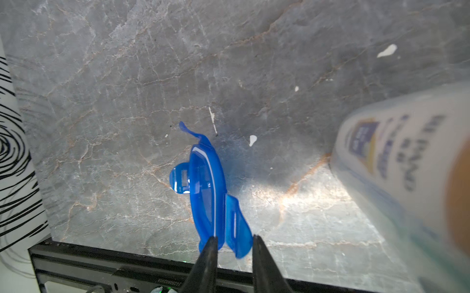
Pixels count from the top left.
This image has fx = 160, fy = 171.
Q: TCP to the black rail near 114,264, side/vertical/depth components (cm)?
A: 17.2 to the left, then 15.9 down, then 7.8 forward
